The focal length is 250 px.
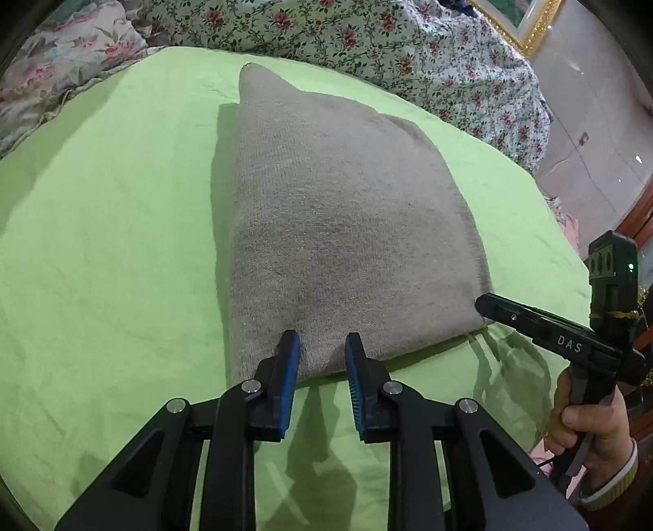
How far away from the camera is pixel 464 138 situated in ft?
1.727

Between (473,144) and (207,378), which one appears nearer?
(207,378)

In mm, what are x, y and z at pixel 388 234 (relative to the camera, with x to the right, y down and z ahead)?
(42, -26, 156)

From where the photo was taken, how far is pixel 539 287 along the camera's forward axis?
0.990 ft

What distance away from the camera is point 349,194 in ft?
0.491

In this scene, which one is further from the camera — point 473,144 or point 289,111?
point 473,144

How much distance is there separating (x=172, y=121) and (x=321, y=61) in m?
0.395

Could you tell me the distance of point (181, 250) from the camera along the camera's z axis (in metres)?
0.149

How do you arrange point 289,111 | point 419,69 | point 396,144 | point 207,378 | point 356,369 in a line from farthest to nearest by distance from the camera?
point 419,69
point 396,144
point 289,111
point 207,378
point 356,369

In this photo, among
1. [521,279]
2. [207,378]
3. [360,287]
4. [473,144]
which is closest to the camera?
[207,378]

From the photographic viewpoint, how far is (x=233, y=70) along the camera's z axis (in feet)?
1.010

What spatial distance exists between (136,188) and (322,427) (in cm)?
22.3

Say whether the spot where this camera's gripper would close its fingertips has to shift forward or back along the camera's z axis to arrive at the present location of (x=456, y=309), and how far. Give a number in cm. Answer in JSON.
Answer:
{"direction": "forward", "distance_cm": 4.3}

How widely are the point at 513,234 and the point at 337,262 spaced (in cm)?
40.4

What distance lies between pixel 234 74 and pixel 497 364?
0.534 m

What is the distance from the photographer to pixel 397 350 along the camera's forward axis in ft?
0.470

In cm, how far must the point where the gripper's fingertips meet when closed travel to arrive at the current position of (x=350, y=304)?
2.5

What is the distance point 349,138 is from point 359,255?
102mm

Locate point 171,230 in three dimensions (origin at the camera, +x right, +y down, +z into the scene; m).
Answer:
(-0.106, -0.032, 0.154)

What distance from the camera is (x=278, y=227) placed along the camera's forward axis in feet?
0.426

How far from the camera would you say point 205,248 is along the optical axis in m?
0.156

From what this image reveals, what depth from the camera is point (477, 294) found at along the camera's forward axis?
0.635 feet

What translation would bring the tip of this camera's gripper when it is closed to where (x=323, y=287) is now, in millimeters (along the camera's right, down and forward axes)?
(1, -29, 1)

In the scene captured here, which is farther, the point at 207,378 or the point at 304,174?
the point at 304,174

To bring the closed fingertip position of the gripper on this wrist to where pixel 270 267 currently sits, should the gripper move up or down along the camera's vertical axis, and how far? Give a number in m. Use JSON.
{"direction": "up", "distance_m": 0.039}

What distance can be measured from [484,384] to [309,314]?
0.568 ft

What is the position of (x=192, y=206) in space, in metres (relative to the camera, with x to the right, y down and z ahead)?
(-0.100, -0.053, 0.170)
